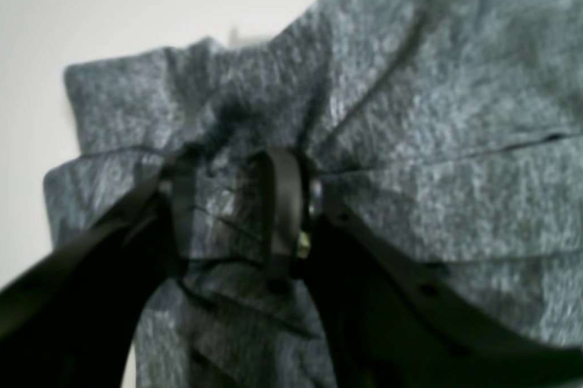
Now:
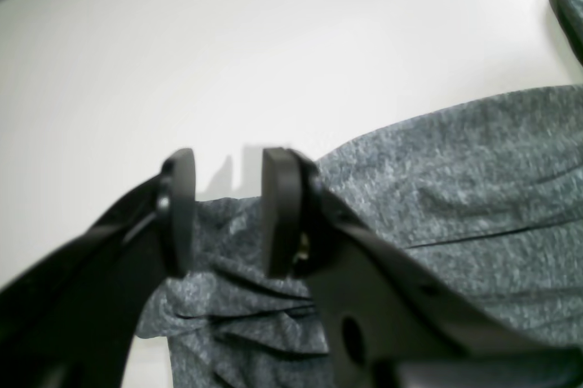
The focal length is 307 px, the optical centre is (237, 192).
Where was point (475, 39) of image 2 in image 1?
out of view
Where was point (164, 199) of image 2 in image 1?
on the gripper
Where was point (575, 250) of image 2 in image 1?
out of view
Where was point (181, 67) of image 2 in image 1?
out of view
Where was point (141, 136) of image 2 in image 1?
out of view
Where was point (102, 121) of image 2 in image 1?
out of view
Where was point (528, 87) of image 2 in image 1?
out of view
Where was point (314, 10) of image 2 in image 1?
out of view
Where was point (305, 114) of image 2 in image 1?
out of view
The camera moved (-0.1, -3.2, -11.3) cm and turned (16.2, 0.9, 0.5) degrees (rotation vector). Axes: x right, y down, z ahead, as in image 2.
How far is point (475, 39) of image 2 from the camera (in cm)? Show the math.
Same point in image 1: out of view, so can't triangulate
Depth by eye ~ 19.7 cm
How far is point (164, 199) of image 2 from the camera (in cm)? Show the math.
Same point in image 1: it moves with the camera, so can't triangulate
Depth by eye ~ 9.3 cm
